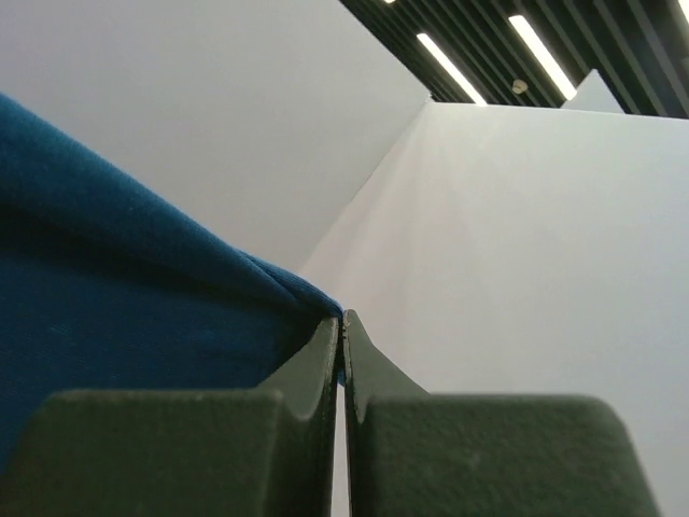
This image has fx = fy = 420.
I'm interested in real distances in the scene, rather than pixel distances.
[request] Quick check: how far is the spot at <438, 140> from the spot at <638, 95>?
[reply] Around 2164 mm.
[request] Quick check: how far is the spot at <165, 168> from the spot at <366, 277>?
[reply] Around 362 mm.
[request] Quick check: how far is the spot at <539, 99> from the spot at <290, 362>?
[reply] Around 3009 mm.
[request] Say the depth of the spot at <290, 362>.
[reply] Around 96 mm.
